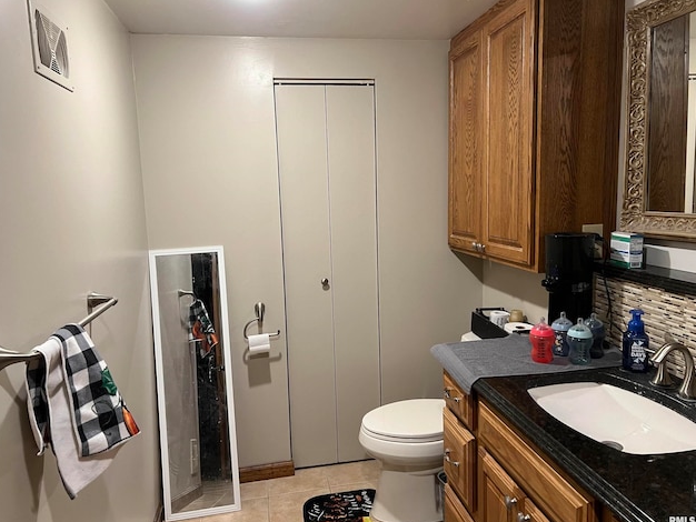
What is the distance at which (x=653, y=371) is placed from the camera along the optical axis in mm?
1652

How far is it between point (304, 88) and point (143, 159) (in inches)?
34.3

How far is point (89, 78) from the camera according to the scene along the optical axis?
70.9 inches

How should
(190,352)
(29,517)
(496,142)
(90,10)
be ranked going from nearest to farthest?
(29,517), (90,10), (496,142), (190,352)

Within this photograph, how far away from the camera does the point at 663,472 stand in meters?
1.09

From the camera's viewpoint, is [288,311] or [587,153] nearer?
[587,153]

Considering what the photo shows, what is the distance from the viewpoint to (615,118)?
1.93 m

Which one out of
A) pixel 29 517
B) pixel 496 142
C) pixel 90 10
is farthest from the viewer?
pixel 496 142

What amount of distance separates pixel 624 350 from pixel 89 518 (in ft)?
5.74

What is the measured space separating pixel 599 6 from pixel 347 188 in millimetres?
1384

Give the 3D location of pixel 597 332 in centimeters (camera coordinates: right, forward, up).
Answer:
(87, 181, -25)

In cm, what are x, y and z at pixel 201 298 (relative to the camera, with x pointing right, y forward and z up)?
(-75, 266, -19)

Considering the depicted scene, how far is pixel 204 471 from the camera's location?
2.66 meters

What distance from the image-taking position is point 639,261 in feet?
5.82

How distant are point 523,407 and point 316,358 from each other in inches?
61.4

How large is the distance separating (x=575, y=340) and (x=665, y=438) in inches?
17.1

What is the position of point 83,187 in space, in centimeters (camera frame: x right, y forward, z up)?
(-84, 166, 24)

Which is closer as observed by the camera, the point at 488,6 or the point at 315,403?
the point at 488,6

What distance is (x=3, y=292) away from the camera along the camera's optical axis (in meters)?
1.11

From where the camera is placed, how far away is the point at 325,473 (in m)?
2.86

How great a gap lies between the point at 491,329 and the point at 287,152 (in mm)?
1348

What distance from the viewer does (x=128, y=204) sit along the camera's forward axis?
2252mm
